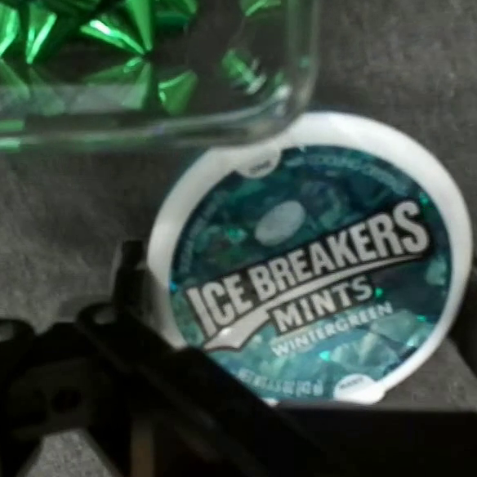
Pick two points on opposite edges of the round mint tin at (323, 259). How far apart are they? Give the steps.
Actual size ~ 7.8 cm
Opposite edges: (182, 176), (446, 333)
Size in the image = sqrt((446 - 182)**2 + (333 - 176)**2) = 307 px
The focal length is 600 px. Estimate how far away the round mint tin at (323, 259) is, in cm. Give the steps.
Depth = focal length * actual size / size in the image = 600 * 7.8 / 307 = 15.2 cm
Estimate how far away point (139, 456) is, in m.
0.101
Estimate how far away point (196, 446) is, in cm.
8.3
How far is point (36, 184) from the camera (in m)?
0.172
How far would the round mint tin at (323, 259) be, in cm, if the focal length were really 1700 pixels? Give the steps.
Depth = focal length * actual size / size in the image = 1700 * 7.8 / 307 = 43.2 cm
